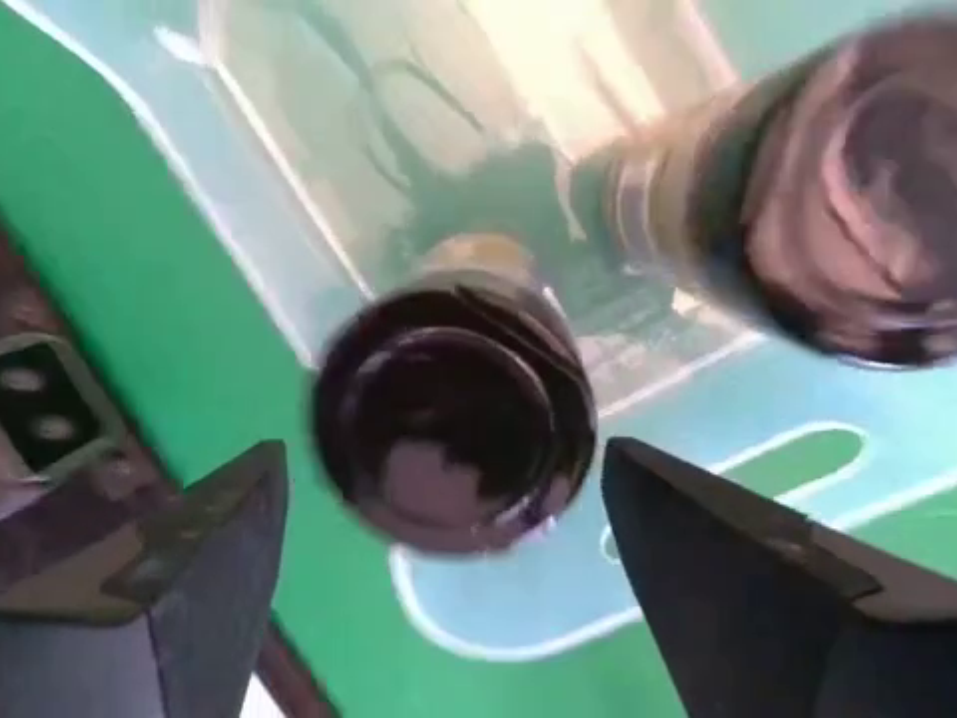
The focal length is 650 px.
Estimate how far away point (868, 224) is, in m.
0.079
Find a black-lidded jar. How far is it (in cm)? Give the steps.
Position in the image: (451, 399)
Edge pixels: (333, 484), (569, 336)
Size in pixels = √((569 − 333)² + (484 − 336)²) = 279 px
Actual size ≈ 4.4 cm
Depth = focal length × actual size / size in pixels = 650 × 4.4 / 279 = 10.3 cm
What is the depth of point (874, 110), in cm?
7.6
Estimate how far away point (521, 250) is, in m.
0.194
